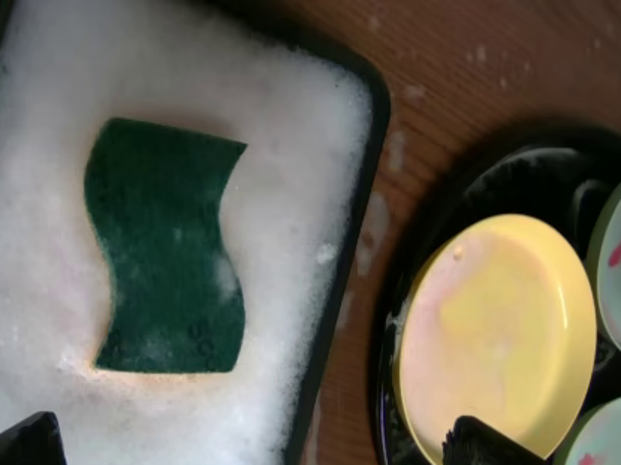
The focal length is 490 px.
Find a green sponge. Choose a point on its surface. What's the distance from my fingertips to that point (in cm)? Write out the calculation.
Where the fingertips would meet: pixel (250, 442), depth ~ 9.5 cm
Green sponge: pixel (165, 247), depth ~ 22.3 cm
Ahead = object depth - fingertip depth = 22.3 - 9.5 = 12.8 cm
Right of the fingertips ~ -4.0 cm
Down from the fingertips ~ -4.4 cm
Distance = sqrt(ahead**2 + right**2 + down**2) = sqrt(12.8**2 + (-4.0)**2 + (-4.4)**2) = 14.1 cm
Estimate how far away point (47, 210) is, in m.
0.21
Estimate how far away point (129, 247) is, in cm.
21.9
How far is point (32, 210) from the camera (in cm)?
21.1
